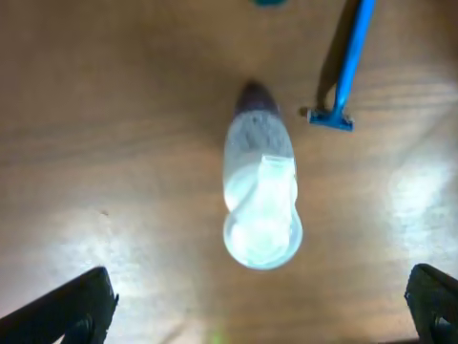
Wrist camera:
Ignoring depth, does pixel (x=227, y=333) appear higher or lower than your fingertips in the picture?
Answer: Lower
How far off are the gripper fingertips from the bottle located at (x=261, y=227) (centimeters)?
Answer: Approximately 4.2 cm
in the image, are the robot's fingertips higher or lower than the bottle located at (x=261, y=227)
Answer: Lower
